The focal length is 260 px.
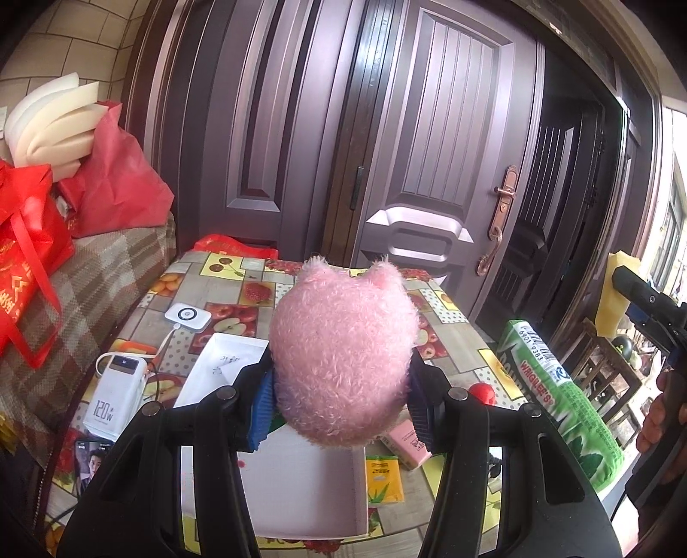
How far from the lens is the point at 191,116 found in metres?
0.644

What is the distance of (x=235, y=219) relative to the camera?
95.2cm

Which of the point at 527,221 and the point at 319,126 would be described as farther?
the point at 527,221

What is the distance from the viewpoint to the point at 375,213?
1013mm

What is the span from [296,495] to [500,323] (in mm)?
2113

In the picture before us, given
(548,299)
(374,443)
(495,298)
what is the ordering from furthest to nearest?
1. (495,298)
2. (548,299)
3. (374,443)

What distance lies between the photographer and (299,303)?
9.9 centimetres

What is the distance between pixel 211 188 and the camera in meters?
0.881

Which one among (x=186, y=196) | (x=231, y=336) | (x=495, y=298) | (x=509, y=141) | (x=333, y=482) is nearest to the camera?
(x=333, y=482)

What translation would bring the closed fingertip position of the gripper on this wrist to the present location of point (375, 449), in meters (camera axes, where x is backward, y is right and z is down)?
(-0.199, 0.053, 0.214)

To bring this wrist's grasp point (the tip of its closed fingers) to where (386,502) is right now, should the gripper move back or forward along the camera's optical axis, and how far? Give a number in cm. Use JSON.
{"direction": "forward", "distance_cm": 10.2}

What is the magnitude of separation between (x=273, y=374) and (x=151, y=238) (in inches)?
27.39

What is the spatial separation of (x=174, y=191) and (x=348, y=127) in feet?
1.936

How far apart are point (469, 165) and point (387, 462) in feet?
3.517

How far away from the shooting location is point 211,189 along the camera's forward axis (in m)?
0.884

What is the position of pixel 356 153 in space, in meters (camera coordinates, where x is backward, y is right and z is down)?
(-0.760, 0.053, -0.398)

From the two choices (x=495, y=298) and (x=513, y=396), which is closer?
(x=513, y=396)

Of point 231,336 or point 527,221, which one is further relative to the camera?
point 527,221

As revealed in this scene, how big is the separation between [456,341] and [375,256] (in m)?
0.579

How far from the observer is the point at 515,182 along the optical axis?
0.949 metres

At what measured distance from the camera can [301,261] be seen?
3.448 feet

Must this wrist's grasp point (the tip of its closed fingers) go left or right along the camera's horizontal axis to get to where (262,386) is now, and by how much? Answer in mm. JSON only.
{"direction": "left", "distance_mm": 26}

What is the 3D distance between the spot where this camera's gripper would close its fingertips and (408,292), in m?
0.657

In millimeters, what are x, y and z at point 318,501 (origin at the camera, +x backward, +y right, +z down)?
(-241, -26, 274)

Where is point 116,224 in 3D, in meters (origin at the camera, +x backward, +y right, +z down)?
(-0.456, -0.538, -0.134)

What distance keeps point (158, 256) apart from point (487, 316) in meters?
2.245

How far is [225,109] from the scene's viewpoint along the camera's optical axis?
74.5cm
